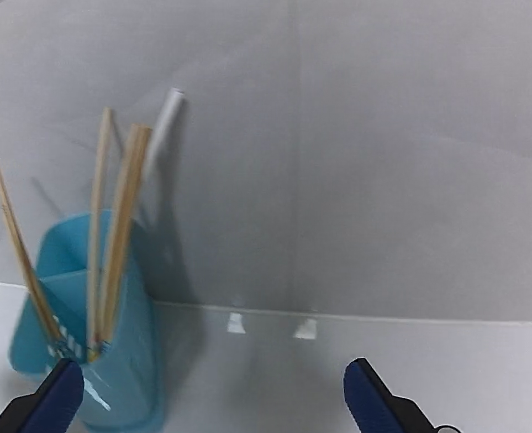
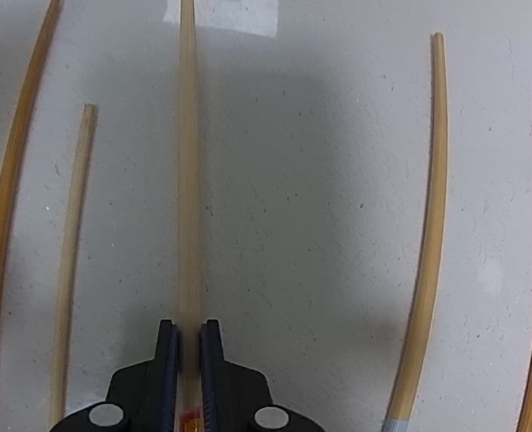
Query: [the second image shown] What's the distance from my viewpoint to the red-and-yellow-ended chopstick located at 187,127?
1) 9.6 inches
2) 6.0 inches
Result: 2
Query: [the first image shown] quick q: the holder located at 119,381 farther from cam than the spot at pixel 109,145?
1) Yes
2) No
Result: 2
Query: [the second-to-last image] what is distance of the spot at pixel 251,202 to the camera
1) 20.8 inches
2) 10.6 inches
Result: 2
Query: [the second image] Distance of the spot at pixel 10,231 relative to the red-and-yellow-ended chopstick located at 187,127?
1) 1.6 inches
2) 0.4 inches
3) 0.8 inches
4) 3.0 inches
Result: 4
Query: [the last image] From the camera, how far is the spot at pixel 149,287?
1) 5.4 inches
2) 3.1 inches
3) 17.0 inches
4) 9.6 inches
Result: 1
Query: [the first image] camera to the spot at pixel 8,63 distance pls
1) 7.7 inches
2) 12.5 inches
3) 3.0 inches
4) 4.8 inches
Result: 1
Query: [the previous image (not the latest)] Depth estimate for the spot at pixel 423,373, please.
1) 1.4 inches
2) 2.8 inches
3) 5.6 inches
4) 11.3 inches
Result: 4
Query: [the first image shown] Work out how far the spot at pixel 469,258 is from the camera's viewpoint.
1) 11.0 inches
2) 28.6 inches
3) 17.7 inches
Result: 1
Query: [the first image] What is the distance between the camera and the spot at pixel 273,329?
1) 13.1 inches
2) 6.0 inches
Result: 1
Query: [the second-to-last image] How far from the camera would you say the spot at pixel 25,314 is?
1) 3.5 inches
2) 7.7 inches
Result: 2
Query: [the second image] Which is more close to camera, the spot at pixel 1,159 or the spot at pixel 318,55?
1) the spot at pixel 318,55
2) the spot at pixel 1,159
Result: 2
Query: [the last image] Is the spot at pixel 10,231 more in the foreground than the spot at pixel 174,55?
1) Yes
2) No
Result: 1
